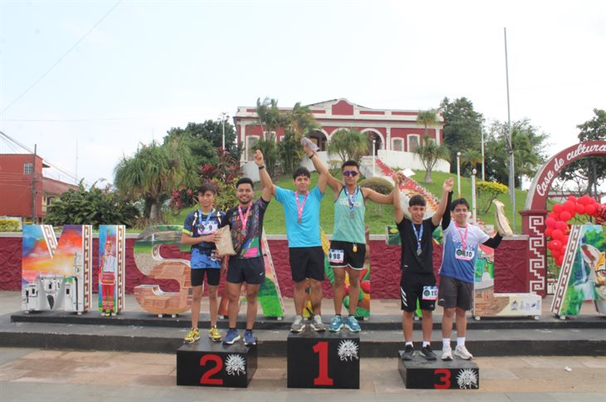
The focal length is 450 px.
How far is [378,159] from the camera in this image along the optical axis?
3080cm

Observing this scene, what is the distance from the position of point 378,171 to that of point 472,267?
25148 mm

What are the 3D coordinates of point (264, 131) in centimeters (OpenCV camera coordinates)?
(-294, -528, 3459)

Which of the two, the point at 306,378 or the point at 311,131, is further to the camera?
the point at 311,131

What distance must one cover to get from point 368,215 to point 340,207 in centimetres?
1528

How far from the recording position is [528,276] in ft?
28.5

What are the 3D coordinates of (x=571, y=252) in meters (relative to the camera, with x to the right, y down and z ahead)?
(3.71, 0.72, 6.28)

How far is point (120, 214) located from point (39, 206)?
2516cm

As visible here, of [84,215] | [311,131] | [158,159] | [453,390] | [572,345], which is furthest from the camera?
[311,131]

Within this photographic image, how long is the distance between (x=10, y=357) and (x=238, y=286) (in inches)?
116

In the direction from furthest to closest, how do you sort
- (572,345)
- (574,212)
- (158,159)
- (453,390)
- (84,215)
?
(158,159)
(84,215)
(574,212)
(572,345)
(453,390)

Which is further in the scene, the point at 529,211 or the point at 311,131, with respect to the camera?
the point at 311,131

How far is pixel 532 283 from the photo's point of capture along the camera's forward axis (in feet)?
28.2

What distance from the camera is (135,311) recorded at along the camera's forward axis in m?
6.61

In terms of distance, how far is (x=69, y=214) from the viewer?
39.1 ft

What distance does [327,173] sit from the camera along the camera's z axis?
4.69m

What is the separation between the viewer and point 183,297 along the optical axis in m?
6.20

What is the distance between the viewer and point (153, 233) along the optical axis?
629cm

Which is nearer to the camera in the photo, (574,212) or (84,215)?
(574,212)

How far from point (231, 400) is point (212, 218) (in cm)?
190

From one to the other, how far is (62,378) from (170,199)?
11322 mm

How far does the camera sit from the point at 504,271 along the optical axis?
8938 mm

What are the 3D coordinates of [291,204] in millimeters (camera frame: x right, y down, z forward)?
(-116, 39, 4699)
